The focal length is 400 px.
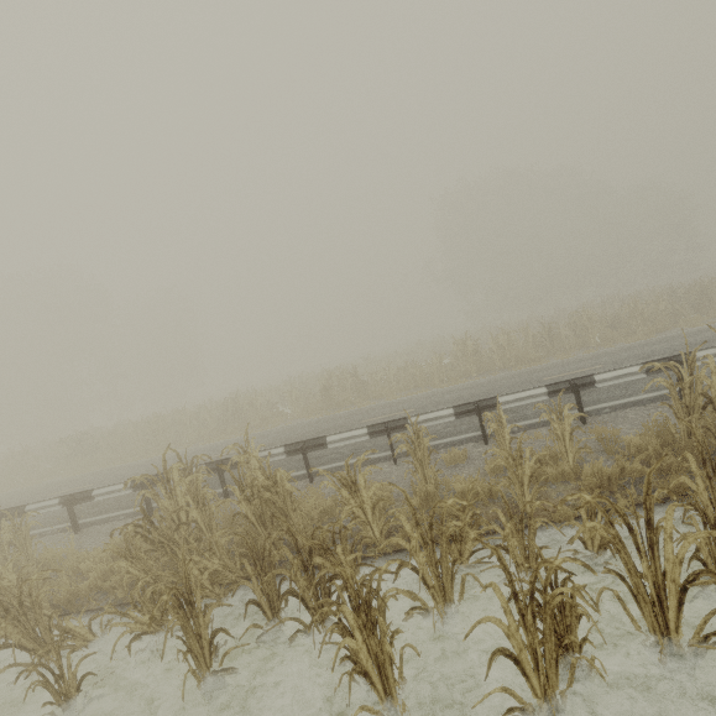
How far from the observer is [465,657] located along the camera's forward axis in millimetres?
4332

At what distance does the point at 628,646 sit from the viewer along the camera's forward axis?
4.00 meters

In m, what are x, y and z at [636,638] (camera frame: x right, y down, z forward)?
(2.86, 2.89, 4.06)

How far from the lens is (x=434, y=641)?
15.3 ft

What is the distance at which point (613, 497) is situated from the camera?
555 cm

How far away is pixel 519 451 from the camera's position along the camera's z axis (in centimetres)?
530

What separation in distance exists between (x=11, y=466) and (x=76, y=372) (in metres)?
25.4

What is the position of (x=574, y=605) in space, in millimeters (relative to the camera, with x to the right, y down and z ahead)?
(1816, 2083, 3316)

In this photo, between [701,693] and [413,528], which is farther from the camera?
[413,528]

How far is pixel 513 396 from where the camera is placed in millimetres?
8678

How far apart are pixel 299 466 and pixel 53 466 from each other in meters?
18.4

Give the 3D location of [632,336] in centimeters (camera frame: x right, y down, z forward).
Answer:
(1210, -89, 1765)

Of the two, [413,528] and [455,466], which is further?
[455,466]

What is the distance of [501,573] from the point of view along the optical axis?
5.19 meters

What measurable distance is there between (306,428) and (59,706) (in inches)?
403

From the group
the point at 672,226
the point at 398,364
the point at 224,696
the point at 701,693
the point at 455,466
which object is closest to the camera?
the point at 701,693

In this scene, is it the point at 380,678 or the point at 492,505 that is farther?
the point at 492,505

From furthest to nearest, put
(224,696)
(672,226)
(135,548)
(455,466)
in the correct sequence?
(672,226)
(455,466)
(135,548)
(224,696)
